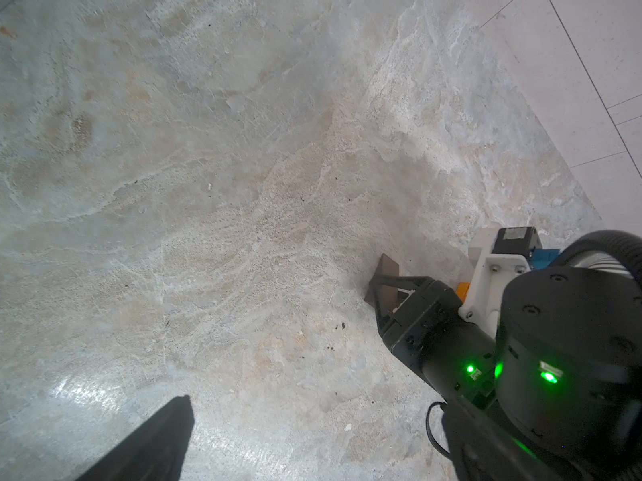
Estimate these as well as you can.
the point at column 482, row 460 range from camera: 2.8 in
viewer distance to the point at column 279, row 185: 10.8 in
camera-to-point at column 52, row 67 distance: 8.0 in
